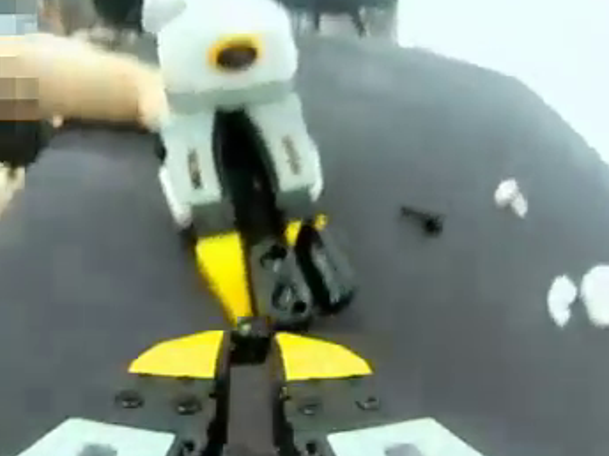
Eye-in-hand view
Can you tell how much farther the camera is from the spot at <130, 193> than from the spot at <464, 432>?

By about 74mm.

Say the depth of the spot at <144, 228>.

It's about 214mm away.

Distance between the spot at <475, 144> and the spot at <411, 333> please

249mm

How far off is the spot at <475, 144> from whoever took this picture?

I'd estimate 361mm.

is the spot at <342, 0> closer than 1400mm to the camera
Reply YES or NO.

YES

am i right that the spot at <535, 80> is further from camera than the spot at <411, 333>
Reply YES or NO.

YES

